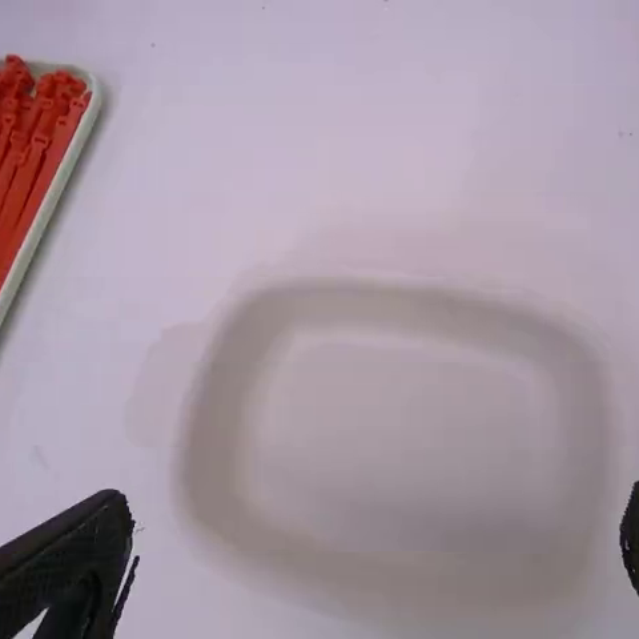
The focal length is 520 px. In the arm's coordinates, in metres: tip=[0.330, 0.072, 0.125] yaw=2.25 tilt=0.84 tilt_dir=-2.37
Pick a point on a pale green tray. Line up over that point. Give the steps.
Pale green tray: at (11, 285)
Going straight down, the gripper lands at: (417, 526)
Gap right in the picture ≈ -0.232 m
Gap up in the picture ≈ 0.135 m
Picture right, in the arm's axes = (cos(yaw), sin(yaw)) = (cos(2.25), sin(2.25)) = (-0.628, 0.778)
Picture up, in the arm's axes = (-sin(yaw), cos(yaw)) = (-0.778, -0.628)
Move = gap right · picture right + gap up · picture up = -0.232 · (-0.628, 0.778) + 0.135 · (-0.778, -0.628) = (0.041, -0.265) m
New position = tip + move = (0.330, 0.072) + (0.041, -0.265) = (0.371, -0.193) m
Length of the move = √(0.041² + (-0.265)²) = 0.268 m
Lined up already (within 0.02 m)? 0.268 ≥ 0.02, so no
